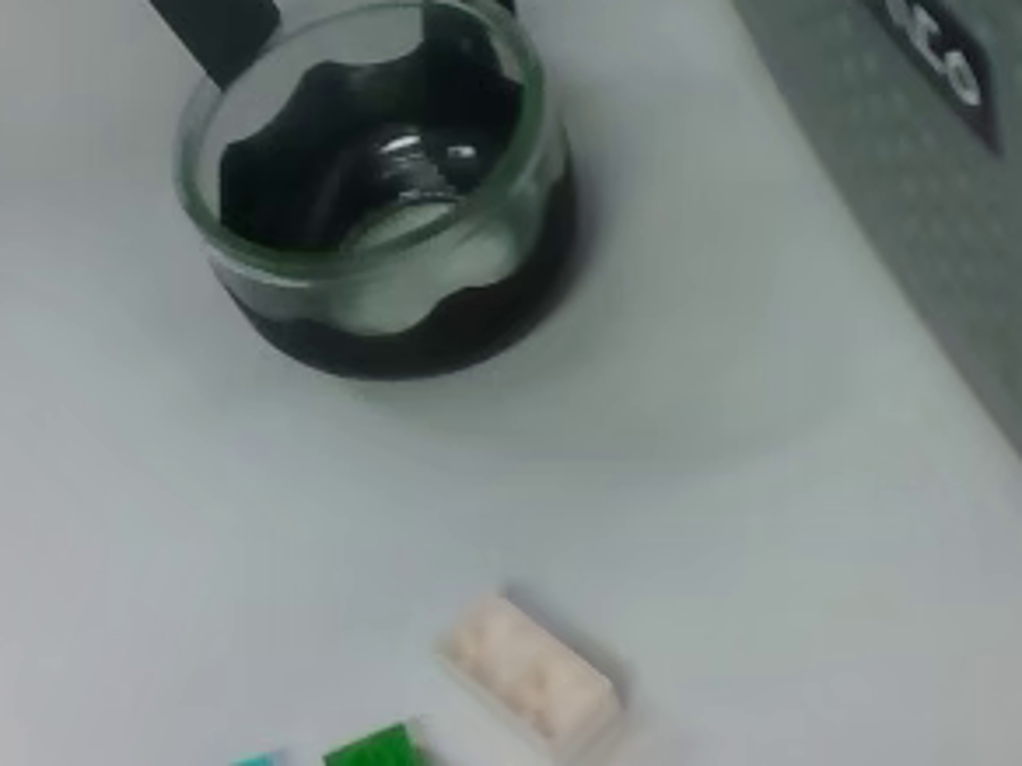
> Does the white block seen at (x=526, y=673) measure less than 0.029 m from side to side? Return a boolean.
True
